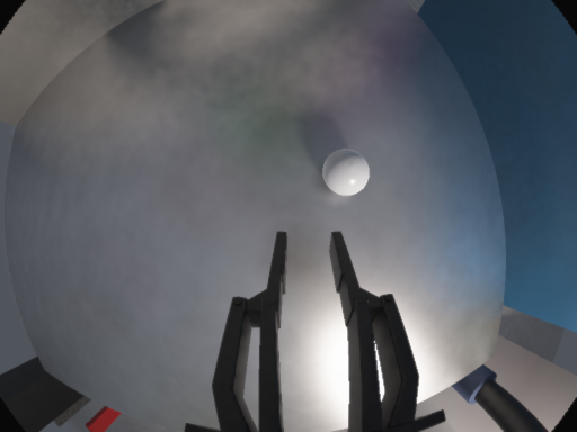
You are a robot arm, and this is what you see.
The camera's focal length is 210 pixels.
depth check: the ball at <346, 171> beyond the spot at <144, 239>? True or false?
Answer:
false
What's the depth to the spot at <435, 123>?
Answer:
23.6 centimeters
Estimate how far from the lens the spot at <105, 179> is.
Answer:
23.9 centimeters
